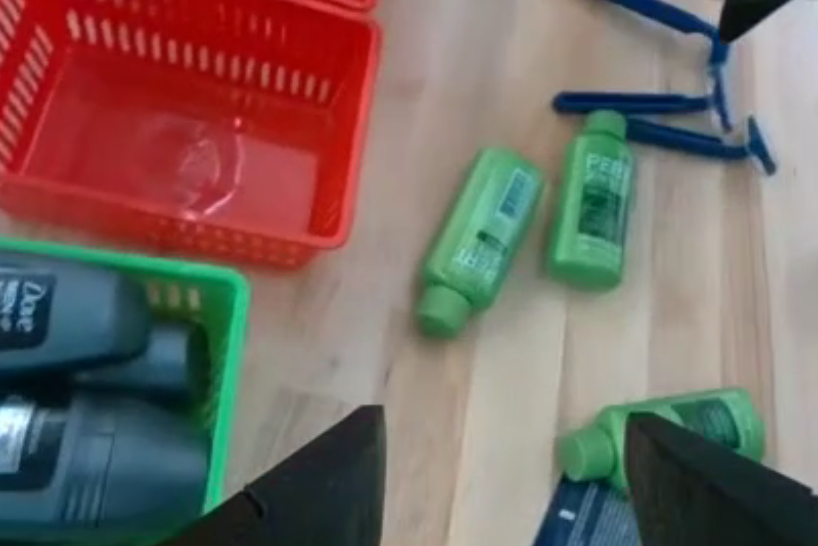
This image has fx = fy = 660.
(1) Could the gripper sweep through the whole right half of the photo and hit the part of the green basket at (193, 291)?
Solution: no
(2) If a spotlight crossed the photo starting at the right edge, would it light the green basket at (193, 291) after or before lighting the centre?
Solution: after
